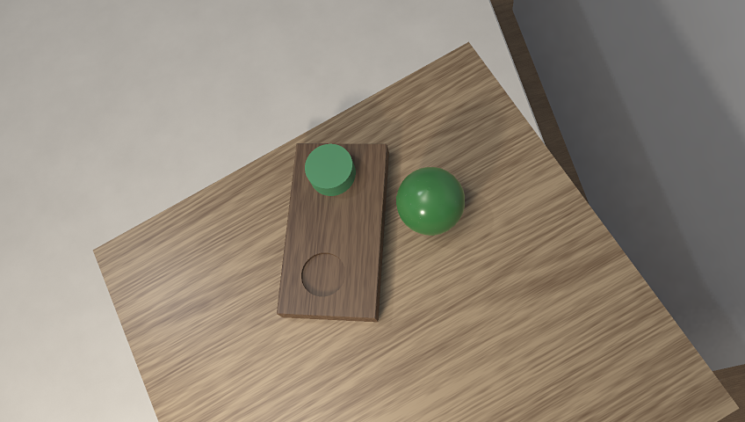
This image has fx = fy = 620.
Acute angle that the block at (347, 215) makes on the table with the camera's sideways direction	86 degrees
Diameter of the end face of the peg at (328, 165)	48mm
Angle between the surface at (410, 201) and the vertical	53 degrees
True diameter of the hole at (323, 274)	44mm
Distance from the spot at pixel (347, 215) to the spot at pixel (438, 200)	101mm
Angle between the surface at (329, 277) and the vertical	90 degrees
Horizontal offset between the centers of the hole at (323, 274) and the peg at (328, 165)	106mm
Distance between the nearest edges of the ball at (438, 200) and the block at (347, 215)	16mm
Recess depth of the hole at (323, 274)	5mm
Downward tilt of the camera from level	70 degrees
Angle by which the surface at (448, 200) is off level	37 degrees
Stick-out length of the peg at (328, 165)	21mm
